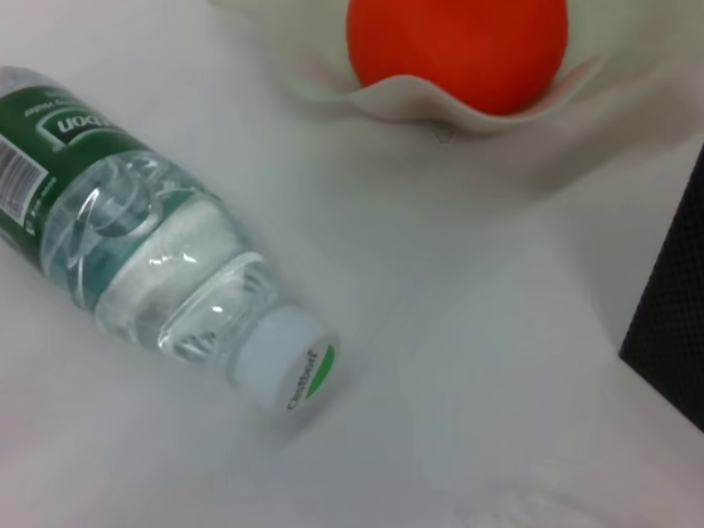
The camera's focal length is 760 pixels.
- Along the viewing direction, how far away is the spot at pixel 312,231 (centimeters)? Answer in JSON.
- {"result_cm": 30.5}
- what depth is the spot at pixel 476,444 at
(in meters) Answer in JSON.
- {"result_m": 0.249}
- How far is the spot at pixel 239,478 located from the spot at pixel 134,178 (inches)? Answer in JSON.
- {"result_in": 4.1}
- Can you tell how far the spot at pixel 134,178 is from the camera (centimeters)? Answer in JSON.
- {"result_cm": 25.3}
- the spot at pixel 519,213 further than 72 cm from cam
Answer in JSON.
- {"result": false}
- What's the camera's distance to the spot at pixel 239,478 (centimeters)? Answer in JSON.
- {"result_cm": 25.3}
